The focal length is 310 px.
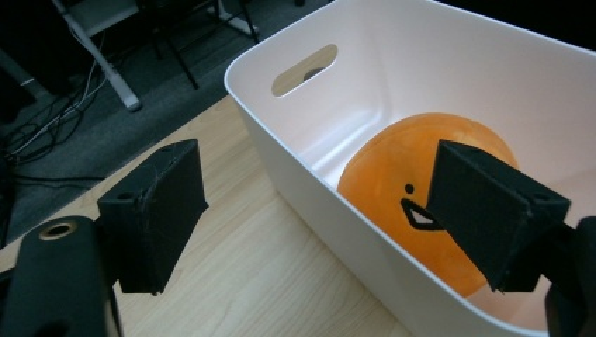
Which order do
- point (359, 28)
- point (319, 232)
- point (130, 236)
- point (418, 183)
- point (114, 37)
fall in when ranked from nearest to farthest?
point (130, 236)
point (418, 183)
point (319, 232)
point (359, 28)
point (114, 37)

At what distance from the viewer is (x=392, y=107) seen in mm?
362

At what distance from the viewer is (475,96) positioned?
0.894 feet

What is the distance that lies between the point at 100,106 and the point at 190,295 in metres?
1.719

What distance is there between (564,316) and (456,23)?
0.255m

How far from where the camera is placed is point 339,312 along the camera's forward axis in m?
0.261

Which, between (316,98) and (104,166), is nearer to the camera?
(316,98)

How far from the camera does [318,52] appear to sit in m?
0.476

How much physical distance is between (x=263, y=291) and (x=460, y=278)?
0.561 feet

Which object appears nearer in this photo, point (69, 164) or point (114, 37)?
point (69, 164)

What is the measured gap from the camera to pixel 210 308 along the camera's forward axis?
0.921ft

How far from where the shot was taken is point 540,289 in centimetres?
24.7

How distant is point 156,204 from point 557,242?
0.299 feet

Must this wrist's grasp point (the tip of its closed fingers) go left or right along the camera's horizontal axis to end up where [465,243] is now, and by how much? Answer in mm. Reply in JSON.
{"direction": "right", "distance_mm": 43}

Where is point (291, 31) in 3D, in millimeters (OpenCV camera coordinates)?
(-6, -119, 265)

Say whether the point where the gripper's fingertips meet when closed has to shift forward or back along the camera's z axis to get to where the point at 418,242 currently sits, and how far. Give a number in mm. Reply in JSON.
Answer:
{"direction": "forward", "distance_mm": 75}

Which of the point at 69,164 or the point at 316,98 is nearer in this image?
the point at 316,98

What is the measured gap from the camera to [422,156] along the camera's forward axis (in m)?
0.178

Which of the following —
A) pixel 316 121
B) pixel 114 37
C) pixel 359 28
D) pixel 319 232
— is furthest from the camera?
pixel 114 37

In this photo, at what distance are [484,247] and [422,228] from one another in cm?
10.6

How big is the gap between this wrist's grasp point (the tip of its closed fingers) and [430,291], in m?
0.087

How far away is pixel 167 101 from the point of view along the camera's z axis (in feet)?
5.132

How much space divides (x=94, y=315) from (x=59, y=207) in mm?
1579

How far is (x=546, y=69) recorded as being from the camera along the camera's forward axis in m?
0.217

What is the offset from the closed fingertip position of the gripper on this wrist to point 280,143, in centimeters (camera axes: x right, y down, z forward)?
(-1.5, -1.0, 7.7)

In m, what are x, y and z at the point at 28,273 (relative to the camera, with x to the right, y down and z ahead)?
(-0.048, 0.019, 0.054)

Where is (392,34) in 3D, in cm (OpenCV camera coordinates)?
(9.4, -13.4, 30.2)
